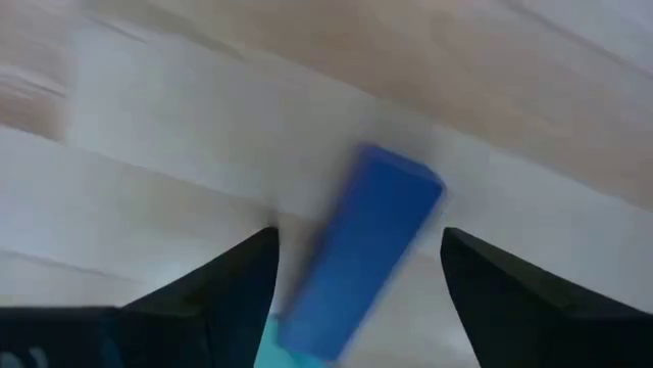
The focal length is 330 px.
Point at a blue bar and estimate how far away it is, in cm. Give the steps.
Position in the image: (362, 250)
Edge pixels: (317, 239), (391, 274)
Size in pixels = sqrt((391 - 317)^2 + (274 - 239)^2) = 82 px
Real size: about 2.8 cm
Depth = focal length * real size / size in pixels = 330 * 2.8 / 82 = 11.3 cm
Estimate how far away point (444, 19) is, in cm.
8.7
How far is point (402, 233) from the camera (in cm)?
10.7
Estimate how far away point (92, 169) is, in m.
0.10
